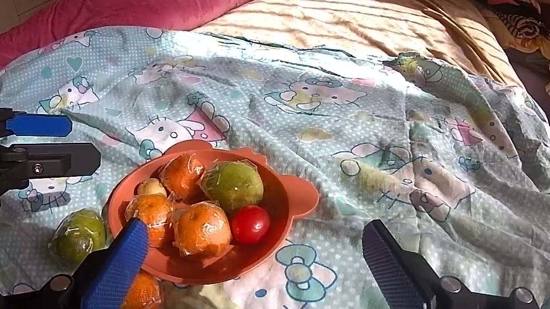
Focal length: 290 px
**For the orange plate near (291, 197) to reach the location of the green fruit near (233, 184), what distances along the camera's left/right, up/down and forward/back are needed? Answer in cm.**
Left by 4.4 cm, up by 0.9 cm and forward by 0.4 cm

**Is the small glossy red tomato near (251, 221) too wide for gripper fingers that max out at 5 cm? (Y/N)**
N

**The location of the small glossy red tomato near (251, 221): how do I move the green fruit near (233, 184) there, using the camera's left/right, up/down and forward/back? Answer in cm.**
Right by 1.4 cm, down by 2.4 cm and back by 1.6 cm

